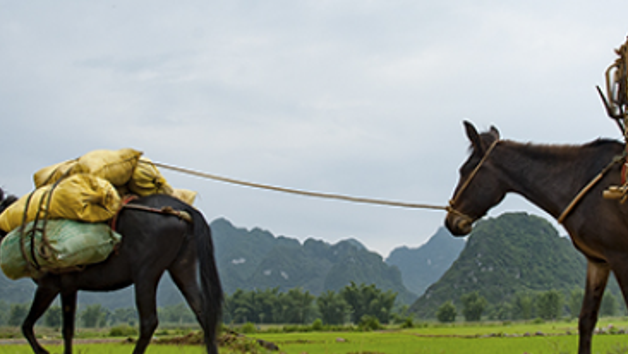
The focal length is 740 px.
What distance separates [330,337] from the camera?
18871 mm

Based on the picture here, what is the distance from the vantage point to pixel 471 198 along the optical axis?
7.87m

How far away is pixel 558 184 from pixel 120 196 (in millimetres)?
4848

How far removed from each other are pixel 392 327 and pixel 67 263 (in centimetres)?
2445

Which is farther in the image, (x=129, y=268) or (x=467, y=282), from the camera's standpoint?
(x=467, y=282)

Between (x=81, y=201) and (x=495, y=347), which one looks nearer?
(x=81, y=201)

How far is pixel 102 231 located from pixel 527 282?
1849 inches

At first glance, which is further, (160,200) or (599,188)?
(160,200)

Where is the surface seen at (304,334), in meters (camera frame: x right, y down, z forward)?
(-0.26, 4.75, 22.61)

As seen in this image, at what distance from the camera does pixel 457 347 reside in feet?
44.9

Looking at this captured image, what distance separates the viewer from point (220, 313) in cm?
847

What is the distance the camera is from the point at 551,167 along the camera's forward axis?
24.5 ft

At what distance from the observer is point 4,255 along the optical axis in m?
8.28

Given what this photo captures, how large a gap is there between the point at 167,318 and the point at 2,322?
15548mm

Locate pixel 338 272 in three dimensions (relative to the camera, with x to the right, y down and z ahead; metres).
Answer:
(2.76, 10.22, 79.84)

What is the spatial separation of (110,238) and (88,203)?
1.46 ft

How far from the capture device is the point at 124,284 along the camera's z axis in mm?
8419

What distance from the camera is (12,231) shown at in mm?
8368

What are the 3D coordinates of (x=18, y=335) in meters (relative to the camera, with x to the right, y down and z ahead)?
(-8.58, 4.61, 22.22)

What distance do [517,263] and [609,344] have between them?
136ft

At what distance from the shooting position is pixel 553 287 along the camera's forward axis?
51.0 metres

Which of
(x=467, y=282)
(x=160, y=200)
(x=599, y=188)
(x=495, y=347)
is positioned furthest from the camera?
(x=467, y=282)

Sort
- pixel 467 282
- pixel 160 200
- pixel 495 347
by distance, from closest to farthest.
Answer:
pixel 160 200 → pixel 495 347 → pixel 467 282
